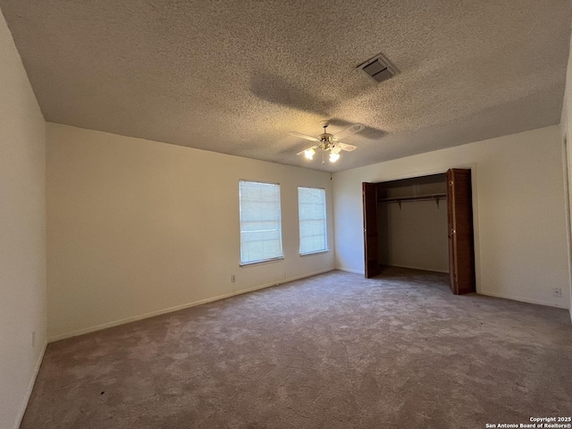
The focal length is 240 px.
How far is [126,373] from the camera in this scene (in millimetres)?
2127

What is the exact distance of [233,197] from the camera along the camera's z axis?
4.34 meters

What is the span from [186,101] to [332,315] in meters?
3.12

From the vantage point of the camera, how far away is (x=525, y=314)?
3.12 meters

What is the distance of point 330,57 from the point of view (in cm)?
180

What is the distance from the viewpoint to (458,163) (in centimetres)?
421

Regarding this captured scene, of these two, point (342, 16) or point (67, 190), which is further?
point (67, 190)

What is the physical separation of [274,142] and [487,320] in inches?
145

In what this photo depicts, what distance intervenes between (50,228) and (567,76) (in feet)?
17.5

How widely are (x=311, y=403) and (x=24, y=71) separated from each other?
10.9ft

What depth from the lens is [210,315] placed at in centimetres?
336

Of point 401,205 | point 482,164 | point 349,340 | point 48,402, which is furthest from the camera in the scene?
point 401,205

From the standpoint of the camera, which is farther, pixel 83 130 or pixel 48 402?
pixel 83 130

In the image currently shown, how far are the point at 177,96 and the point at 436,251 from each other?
624 centimetres

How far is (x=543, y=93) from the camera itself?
2.44 meters

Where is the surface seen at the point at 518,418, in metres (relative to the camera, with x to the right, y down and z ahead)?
(1.48, 1.30, 1.53)

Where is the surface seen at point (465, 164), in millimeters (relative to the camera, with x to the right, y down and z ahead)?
(3095, -857, 4145)

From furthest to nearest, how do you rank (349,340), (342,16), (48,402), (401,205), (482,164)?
(401,205) > (482,164) > (349,340) > (48,402) > (342,16)

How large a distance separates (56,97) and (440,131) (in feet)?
15.0

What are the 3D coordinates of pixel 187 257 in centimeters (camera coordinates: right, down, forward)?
(-155, 68, 377)

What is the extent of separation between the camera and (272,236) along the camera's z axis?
193 inches

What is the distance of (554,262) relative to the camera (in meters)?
3.35

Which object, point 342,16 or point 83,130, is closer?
point 342,16
